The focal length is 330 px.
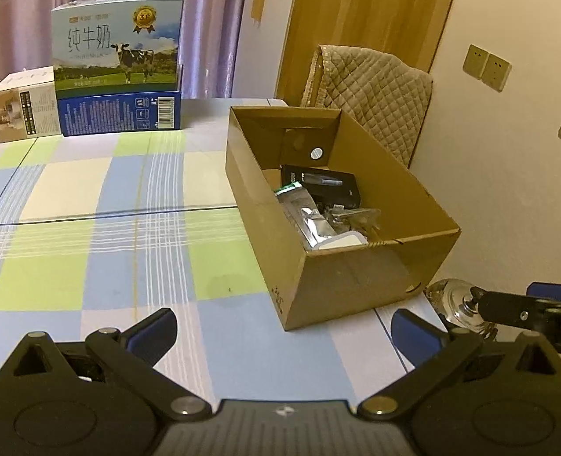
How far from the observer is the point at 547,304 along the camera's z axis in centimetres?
12.7

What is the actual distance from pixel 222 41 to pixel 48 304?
1453mm

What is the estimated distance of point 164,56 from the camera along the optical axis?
1.793 feet

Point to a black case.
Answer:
(324, 182)

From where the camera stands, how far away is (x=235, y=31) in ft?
4.460

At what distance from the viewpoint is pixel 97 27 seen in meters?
0.458

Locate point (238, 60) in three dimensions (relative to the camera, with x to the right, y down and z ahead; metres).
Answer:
(-0.199, -0.784, 1.393)

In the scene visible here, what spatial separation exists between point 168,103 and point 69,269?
401mm

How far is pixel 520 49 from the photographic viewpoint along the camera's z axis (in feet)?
1.844

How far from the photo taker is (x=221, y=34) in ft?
4.438

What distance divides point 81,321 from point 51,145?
0.446m

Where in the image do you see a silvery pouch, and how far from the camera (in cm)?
[310, 219], 42.1 cm

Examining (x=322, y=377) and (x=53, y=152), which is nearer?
(x=322, y=377)

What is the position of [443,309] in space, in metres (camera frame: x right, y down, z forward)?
(0.351, 0.174, 0.628)

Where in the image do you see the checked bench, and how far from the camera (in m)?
[88, 234], 0.415 m

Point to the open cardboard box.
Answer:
(340,234)

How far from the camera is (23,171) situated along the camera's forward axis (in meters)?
0.481

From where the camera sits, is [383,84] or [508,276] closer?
[508,276]

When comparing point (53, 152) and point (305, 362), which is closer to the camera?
point (305, 362)

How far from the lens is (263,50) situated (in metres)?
0.986

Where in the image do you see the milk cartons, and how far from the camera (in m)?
[118, 71], 0.538 m

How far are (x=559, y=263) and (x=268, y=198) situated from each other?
68.6 centimetres
